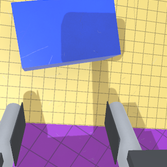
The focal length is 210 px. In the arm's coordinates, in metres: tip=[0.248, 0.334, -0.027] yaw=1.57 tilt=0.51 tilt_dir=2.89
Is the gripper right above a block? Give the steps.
Block: at (66, 31)
Going straight down, the gripper lands at: (58, 106)
Offset right in the image: about 0.003 m
Offset up in the image: about 0.067 m
Image right, in the arm's axes = (cos(yaw), sin(yaw)) = (cos(1.57), sin(1.57)) = (0.001, 1.000)
Image up, in the arm's axes = (-sin(yaw), cos(yaw)) = (-1.000, 0.001)
Move = offset right * image right + offset up * image up = 0.003 * (0.001, 1.000) + 0.067 * (-1.000, 0.001) = (-0.067, 0.003) m
New position = tip + move = (0.248, 0.334) + (-0.067, 0.003) = (0.181, 0.337) m
Length of the move = sqrt((-0.067)^2 + 0.003^2) = 0.067 m
Lined up (within 0.02 m)? 0.067 >= 0.02, so no
